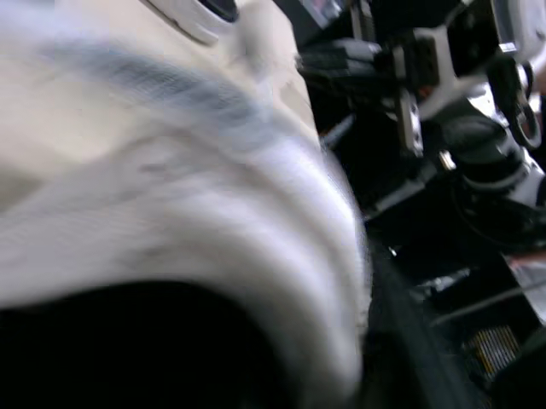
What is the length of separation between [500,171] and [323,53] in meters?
0.208

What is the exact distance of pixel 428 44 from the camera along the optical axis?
213 mm

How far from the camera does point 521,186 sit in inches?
11.84

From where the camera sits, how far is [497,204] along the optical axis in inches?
12.56

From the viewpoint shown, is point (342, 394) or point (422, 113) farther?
point (422, 113)

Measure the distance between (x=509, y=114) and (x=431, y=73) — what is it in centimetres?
5.4

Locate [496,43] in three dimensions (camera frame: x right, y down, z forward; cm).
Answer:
(12.3, -9.0, 18.3)

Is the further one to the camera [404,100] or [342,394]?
[404,100]

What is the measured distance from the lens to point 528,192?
11.79 inches

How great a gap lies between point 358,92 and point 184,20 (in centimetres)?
15.1

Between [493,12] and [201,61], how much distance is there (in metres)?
0.198

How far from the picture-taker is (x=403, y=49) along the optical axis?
216mm

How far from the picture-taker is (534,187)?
29.8 cm

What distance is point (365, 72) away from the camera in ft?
0.719

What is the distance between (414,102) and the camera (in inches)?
8.93

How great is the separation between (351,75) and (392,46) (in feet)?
0.118

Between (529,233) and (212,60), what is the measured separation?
1.066 feet

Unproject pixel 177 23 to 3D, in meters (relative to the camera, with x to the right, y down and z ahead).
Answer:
(-0.078, -0.145, 0.266)

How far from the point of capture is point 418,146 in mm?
230

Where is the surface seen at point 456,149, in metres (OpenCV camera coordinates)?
(0.171, -0.052, 0.312)
